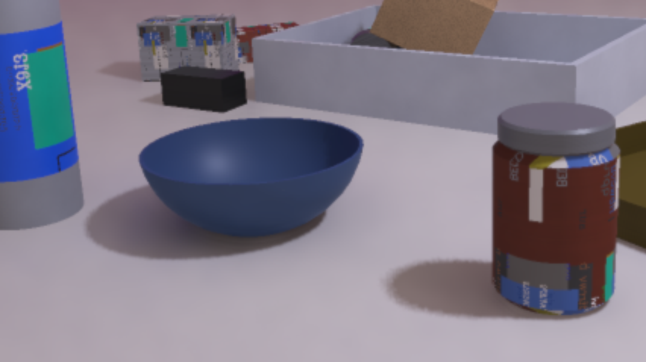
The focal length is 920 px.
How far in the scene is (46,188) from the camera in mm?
712

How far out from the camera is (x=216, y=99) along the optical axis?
102.2cm

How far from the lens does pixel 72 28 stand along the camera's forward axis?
65.41 inches

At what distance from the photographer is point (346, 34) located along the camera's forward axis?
118.1cm

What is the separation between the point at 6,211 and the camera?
0.708m

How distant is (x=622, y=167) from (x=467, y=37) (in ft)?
0.889

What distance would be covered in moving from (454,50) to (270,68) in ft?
0.678

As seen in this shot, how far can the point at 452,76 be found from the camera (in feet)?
2.966

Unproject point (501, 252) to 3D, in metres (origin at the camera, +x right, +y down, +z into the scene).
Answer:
(0.105, 0.042, 0.553)

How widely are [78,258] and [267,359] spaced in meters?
0.208

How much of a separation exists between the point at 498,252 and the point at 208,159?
0.291 metres

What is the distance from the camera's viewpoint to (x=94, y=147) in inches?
36.14

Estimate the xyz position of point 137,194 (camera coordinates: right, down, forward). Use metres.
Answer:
(-0.159, 0.012, 0.779)

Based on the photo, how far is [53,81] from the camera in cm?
69.8
